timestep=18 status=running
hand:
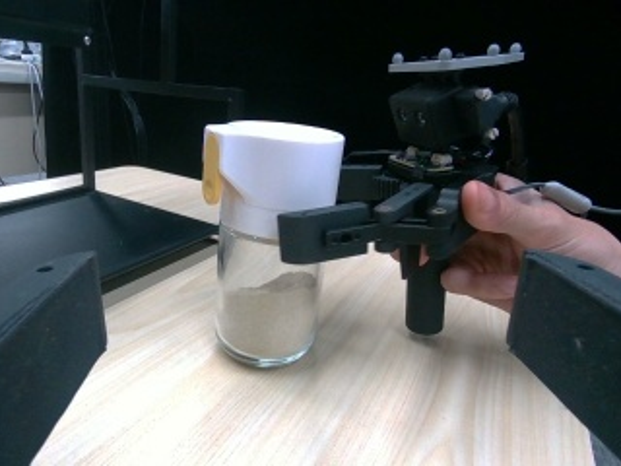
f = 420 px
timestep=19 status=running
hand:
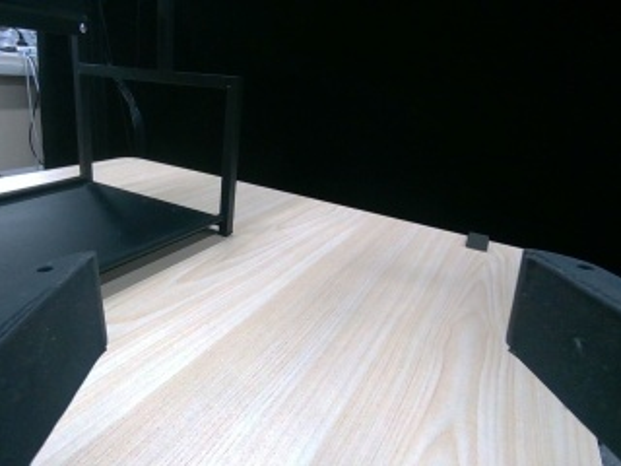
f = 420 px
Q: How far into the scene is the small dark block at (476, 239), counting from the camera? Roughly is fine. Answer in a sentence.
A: Its depth is about 43cm.
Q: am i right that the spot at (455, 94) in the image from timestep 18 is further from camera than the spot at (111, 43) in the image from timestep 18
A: no
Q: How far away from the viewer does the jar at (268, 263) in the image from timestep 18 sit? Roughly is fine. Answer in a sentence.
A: I'd estimate 19cm.
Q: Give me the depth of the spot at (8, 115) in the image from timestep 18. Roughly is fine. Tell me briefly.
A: Maybe 147cm.
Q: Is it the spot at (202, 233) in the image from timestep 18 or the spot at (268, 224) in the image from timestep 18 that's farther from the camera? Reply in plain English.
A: The spot at (202, 233) in the image from timestep 18, by depth.
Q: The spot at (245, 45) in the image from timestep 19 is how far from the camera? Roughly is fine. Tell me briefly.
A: 119cm, roughly.
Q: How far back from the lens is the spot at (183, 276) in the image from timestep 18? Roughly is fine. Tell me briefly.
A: Close to 31cm.
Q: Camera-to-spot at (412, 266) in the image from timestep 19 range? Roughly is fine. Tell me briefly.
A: Approximately 36cm.
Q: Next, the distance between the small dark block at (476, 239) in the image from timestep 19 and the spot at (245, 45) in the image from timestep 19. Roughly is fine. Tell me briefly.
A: Roughly 100cm in a straight line.
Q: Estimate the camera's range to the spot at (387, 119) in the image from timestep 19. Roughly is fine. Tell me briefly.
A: Looks like 107cm.
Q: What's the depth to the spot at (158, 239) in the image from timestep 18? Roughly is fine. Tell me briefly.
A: 33cm from the camera.
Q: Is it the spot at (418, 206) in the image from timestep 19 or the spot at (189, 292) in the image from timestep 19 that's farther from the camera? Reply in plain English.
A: The spot at (418, 206) in the image from timestep 19, I'd say.
